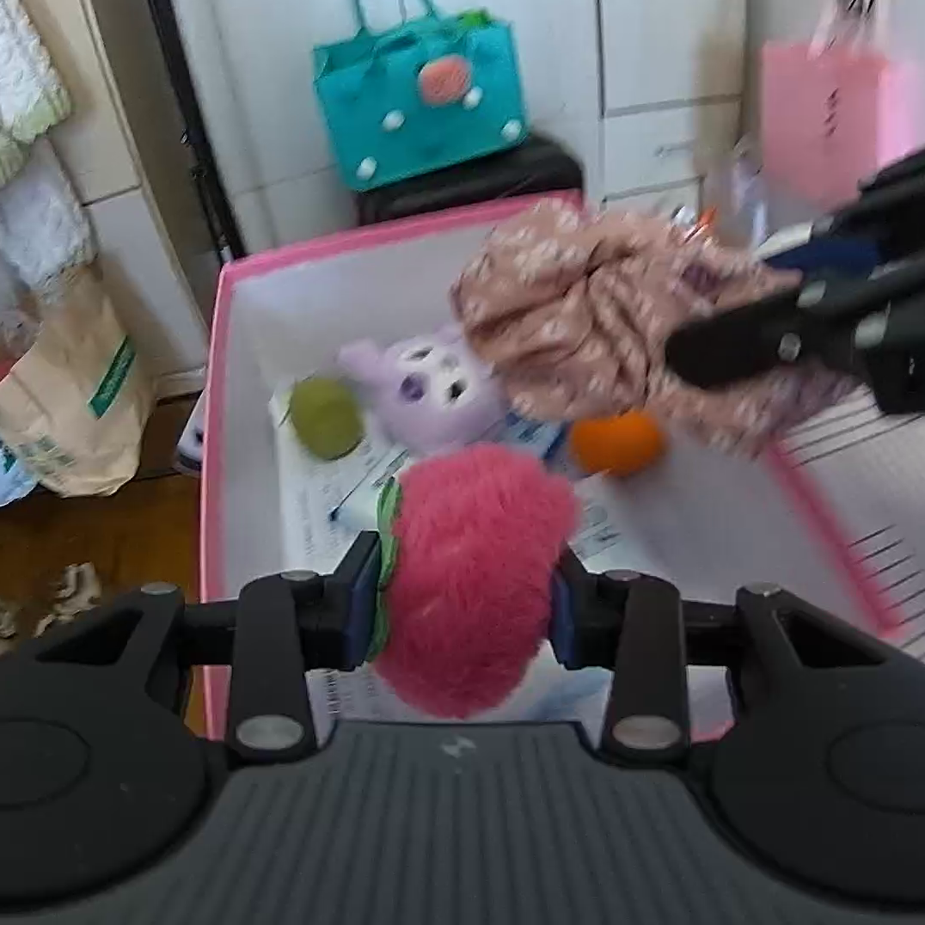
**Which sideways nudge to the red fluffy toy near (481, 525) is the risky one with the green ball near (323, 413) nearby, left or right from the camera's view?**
left

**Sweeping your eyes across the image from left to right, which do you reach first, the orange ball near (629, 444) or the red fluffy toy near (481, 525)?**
the red fluffy toy

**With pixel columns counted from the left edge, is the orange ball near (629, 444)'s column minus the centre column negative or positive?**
positive

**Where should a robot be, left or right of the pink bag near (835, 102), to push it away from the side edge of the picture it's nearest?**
right

